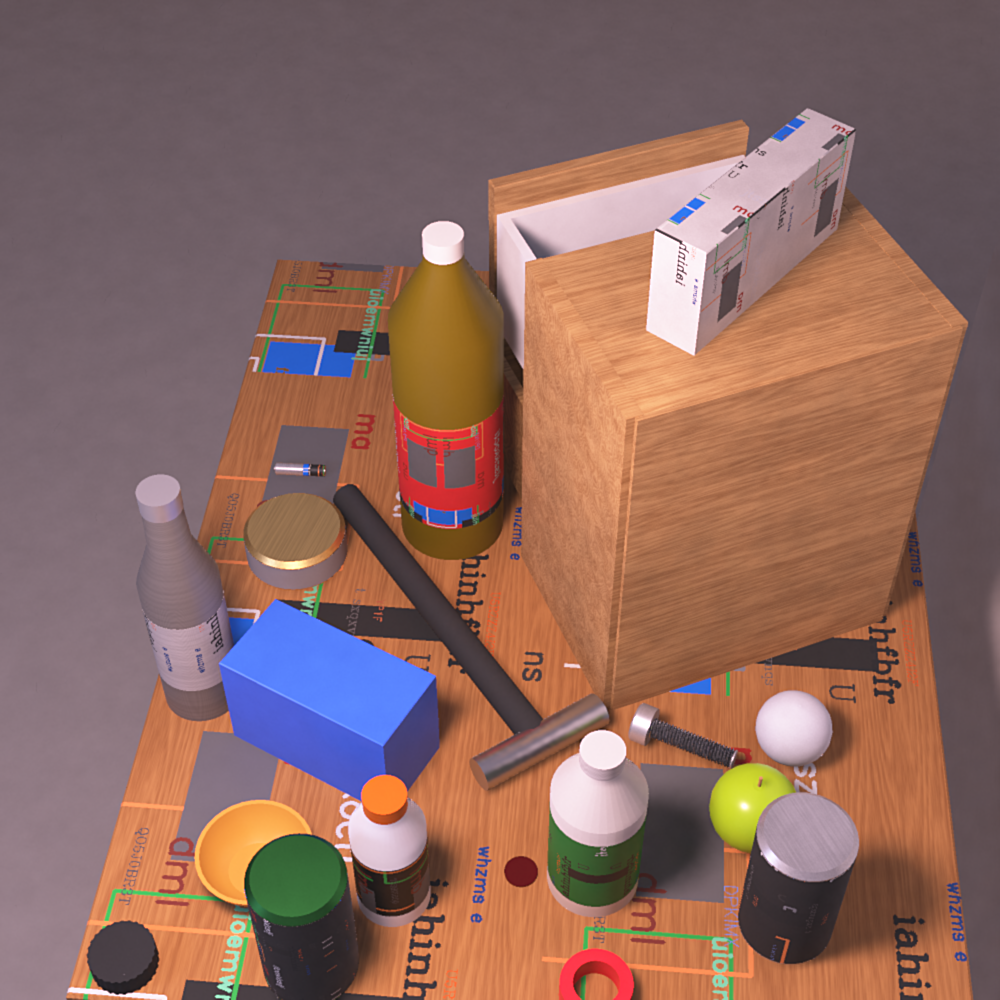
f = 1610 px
Between the coin @ (521,871) and the battery @ (300,469), the nearer to the camera turns out to be the coin.
Between the spot at pixel (470,360) and the can @ (797,877), the nearer to the camera turns out to be the can @ (797,877).
Between the spot at pixel (721,391) and the spot at pixel (411,783), the nearer to the camera turns out to be the spot at pixel (721,391).
Between the spot at pixel (643,296) and the spot at pixel (388,442), the nearer to the camera turns out to be the spot at pixel (643,296).
From the lens, the spot at pixel (425,829) is about 1080 mm away.
